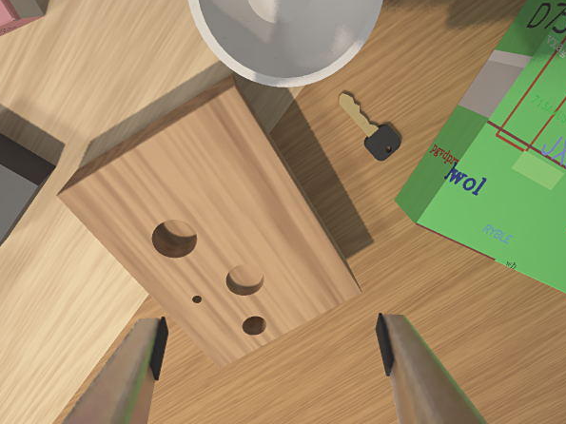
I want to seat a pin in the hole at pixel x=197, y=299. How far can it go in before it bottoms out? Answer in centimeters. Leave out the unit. 0.6
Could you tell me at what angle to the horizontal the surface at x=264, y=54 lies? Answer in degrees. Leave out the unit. 51
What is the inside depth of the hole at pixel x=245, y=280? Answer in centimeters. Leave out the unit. 0.6
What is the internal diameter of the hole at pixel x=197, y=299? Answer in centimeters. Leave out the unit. 0.6
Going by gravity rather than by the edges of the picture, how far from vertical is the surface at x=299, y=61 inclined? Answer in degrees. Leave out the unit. 36
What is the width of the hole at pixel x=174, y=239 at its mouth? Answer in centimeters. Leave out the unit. 2.4
